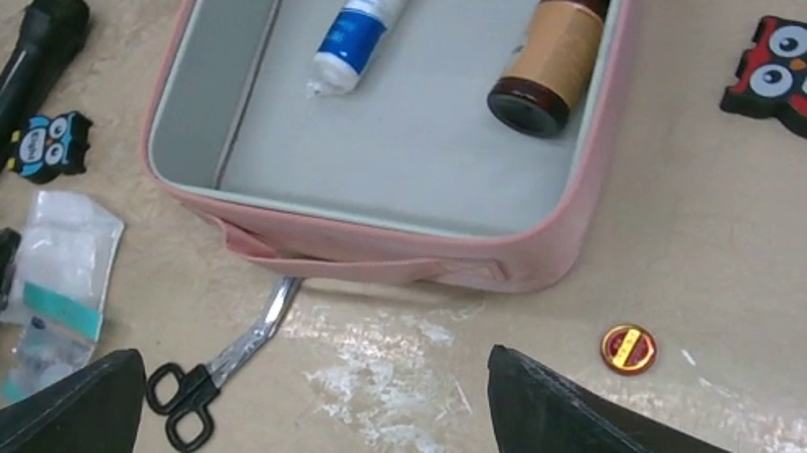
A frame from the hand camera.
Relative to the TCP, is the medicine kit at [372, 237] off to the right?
yep
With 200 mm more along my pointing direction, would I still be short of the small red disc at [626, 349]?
nope
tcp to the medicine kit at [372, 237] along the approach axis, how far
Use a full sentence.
The fingertips would come level with the medicine kit at [372, 237] after a forward move of 13.7 cm.
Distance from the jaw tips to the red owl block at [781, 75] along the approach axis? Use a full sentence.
Along the gripper's pointing direction, the red owl block at [781, 75] lies ahead of the fingertips by 20.3 cm.
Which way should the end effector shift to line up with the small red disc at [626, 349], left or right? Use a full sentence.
In the photo, the small red disc at [626, 349] is found to the right of the gripper.
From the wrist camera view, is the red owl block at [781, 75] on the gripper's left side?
nope
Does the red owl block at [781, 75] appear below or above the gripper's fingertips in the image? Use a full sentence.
In the image, the red owl block at [781, 75] is above the gripper's fingertips.
